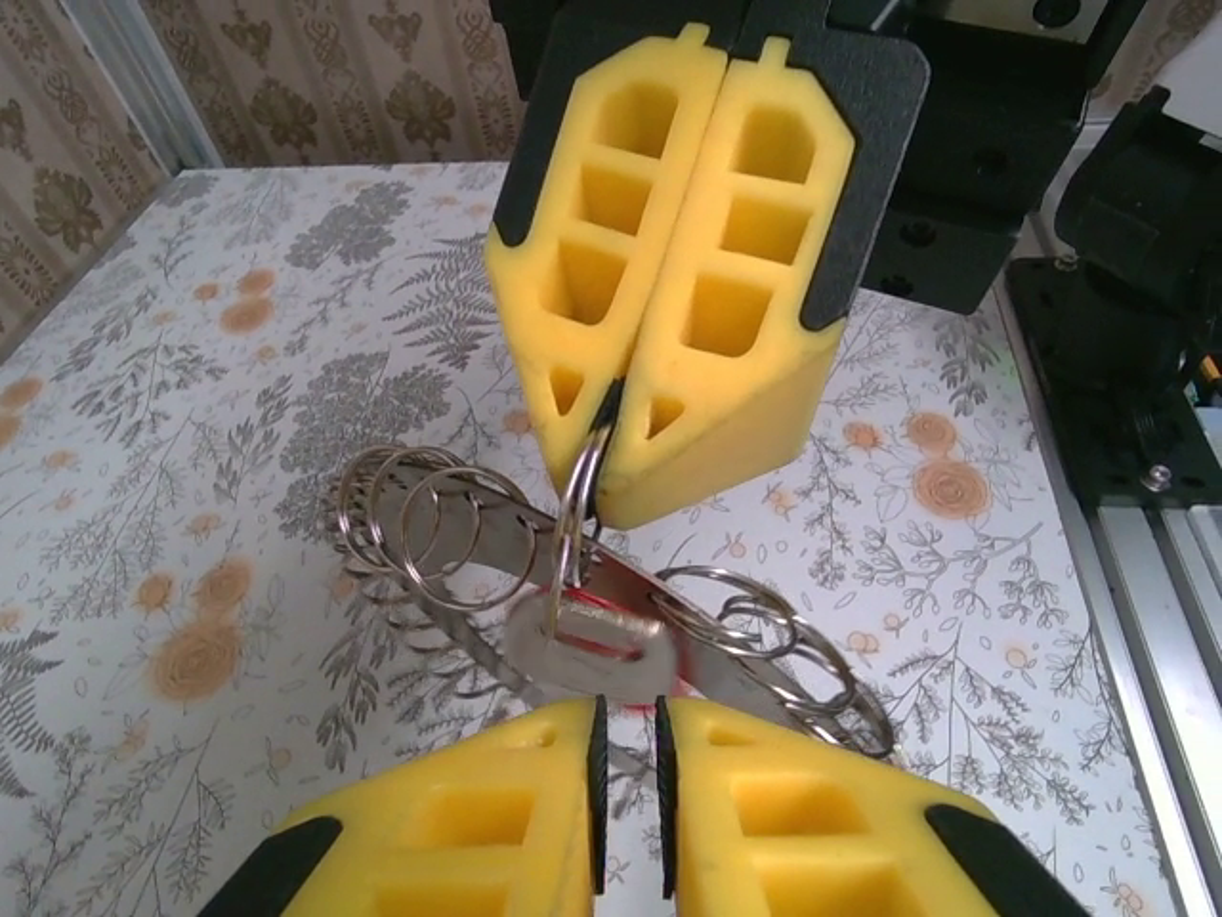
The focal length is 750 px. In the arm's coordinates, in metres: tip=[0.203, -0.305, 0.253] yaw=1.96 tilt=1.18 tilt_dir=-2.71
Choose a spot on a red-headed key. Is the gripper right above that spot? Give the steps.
Red-headed key: pixel (615, 627)
Spot straight below the gripper: below the image
Offset right in the image ≈ -0.003 m
Offset up in the image ≈ 0.020 m
Image right, in the arm's axes = (cos(yaw), sin(yaw)) = (cos(1.96), sin(1.96)) = (-0.379, 0.925)
Image up, in the arm's axes = (-sin(yaw), cos(yaw)) = (-0.925, -0.379)
Move = offset right × image right + offset up × image up = -0.003 × (-0.379, 0.925) + 0.020 × (-0.925, -0.379) = (-0.017, -0.010) m
New position = tip + move = (0.203, -0.305) + (-0.017, -0.010) = (0.186, -0.315) m
Distance to move = √((-0.017)² + (-0.010)²) = 0.01972 m
Lined up (within 0.02 m)? 0.01972 < 0.02, so yes
